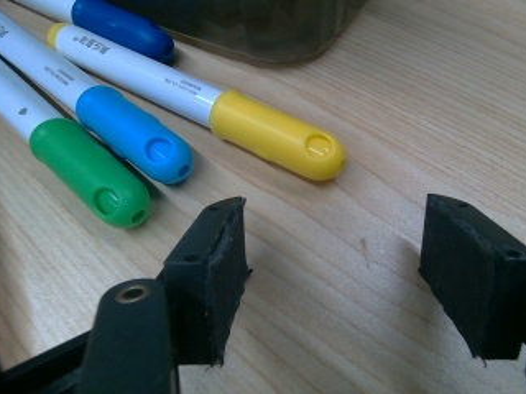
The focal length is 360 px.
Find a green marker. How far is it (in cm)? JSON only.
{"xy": [101, 181], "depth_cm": 10.8}
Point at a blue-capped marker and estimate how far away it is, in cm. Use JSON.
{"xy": [125, 127], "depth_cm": 11.6}
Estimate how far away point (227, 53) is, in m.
0.158
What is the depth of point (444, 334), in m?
0.098
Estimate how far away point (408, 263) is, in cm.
10.9
